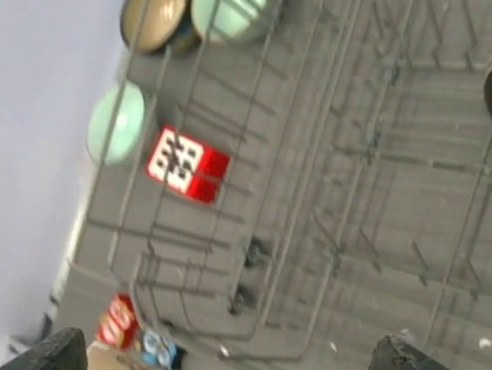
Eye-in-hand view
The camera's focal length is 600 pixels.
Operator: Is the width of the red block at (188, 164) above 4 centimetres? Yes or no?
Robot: yes
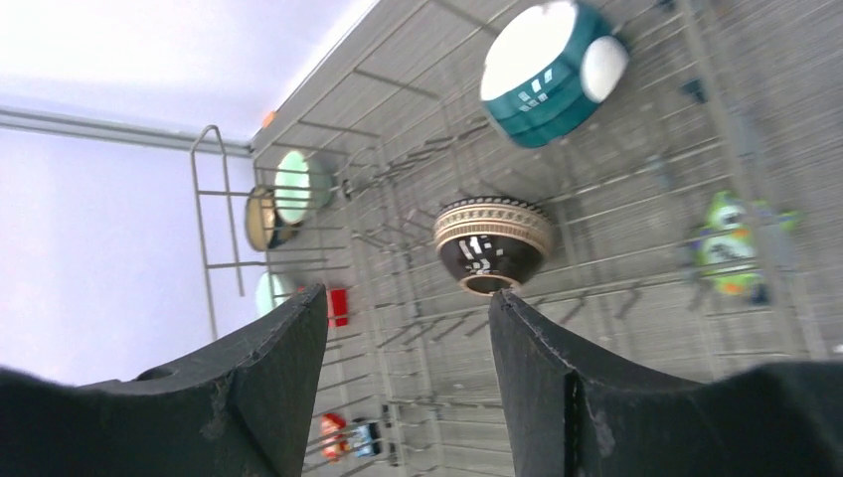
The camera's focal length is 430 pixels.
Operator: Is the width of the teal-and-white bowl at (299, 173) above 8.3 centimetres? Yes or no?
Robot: yes
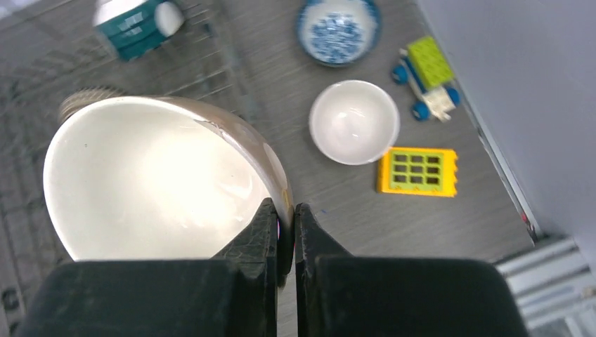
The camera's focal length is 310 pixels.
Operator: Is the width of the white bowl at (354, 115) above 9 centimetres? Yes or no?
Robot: yes
